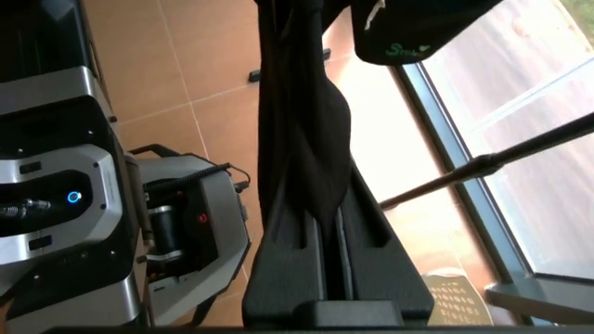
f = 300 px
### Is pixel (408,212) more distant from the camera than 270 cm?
no

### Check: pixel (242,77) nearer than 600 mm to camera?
no

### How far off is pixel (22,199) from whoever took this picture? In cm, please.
37.9 cm

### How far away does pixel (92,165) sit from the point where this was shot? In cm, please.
41.9 cm

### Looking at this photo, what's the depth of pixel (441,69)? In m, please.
1.265 m

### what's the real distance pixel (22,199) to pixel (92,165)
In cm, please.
8.6 cm

